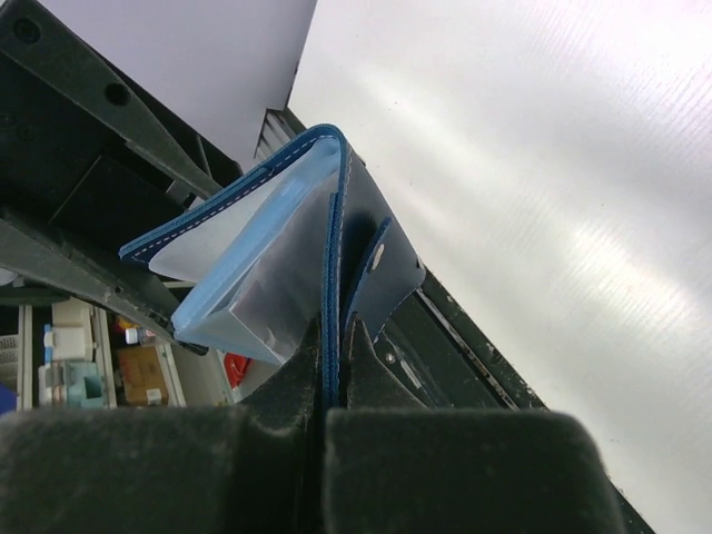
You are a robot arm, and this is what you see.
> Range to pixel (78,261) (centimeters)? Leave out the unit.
15.9
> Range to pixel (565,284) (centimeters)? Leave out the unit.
31.9
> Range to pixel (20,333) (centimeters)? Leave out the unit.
225.5
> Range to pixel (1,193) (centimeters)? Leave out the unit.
16.8
